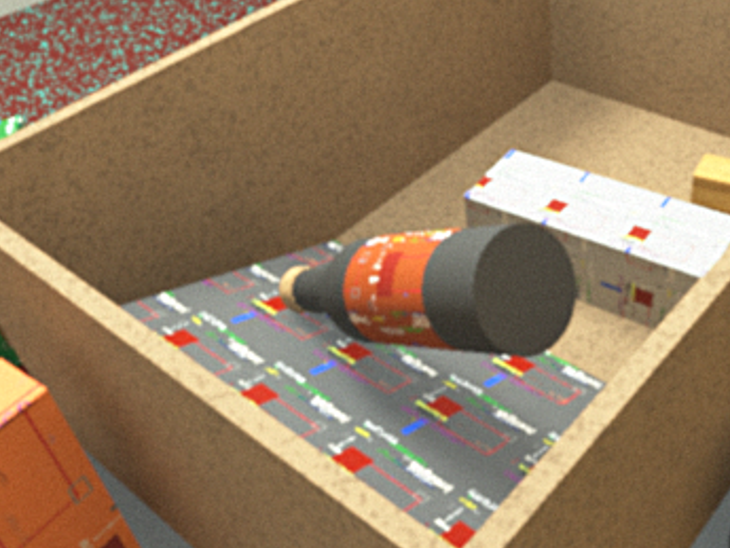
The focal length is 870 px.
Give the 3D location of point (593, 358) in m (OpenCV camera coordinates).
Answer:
(0.167, 0.062, 0.625)

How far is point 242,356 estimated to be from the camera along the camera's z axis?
20.93 inches

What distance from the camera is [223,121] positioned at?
638mm

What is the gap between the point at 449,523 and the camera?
0.417 meters

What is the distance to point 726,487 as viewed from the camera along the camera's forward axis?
20.47 inches

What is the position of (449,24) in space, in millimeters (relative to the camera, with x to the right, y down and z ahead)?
(76, -223, 771)

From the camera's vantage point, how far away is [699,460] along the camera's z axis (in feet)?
1.449

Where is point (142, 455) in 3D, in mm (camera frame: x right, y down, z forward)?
(-123, 102, 512)

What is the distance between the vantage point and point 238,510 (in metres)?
0.428

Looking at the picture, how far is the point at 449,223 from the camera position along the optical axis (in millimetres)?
768

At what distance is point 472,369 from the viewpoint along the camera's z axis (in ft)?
1.777

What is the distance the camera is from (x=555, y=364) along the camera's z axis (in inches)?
21.85
